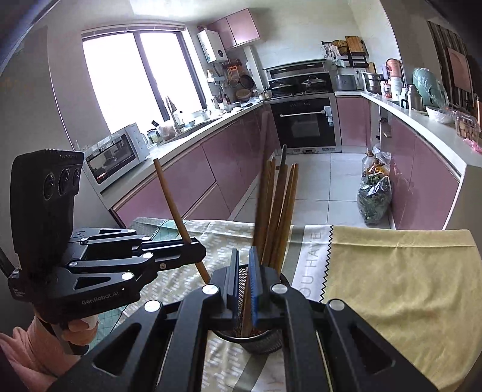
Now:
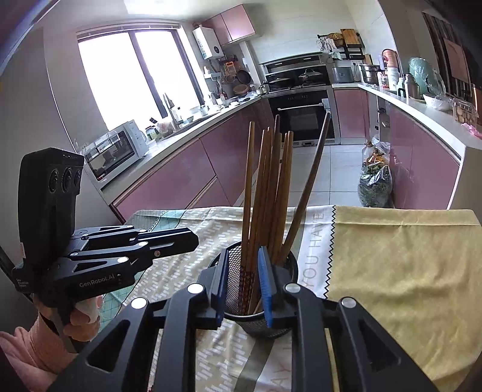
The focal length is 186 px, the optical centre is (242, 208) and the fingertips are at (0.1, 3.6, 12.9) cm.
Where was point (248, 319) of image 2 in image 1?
[245, 341]
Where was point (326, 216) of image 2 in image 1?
[324, 236]
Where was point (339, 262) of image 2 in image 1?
[334, 283]
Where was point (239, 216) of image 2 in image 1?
[237, 232]
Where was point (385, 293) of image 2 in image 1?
[376, 315]
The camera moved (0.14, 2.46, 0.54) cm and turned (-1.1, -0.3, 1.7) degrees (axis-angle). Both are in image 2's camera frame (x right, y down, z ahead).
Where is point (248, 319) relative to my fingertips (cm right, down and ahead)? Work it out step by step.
Same point in image 1: (245, 341)
Lens distortion: too large to triangulate
Estimated depth ≈ 12.7 cm
Right of the camera ≈ 0.5 cm
Down from the camera ≈ 8.7 cm
Offset = (right, down, depth) - fingertips = (0.5, 8.7, 12.7) - (0.1, 3.6, 12.9) = (0.4, 5.1, -0.2) cm
Would closing now pinch that exact spot? no
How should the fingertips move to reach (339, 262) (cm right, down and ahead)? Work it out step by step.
Same point in image 1: (334, 283)
Lens distortion: too large to triangulate
Estimated depth ≈ 23.1 cm
Right of the camera ≈ 13.9 cm
Down from the camera ≈ 7.7 cm
Offset = (right, down, depth) - fingertips = (13.9, 7.7, 23.1) - (0.1, 3.6, 12.9) = (13.8, 4.1, 10.2) cm
Would closing now pinch that exact spot? no
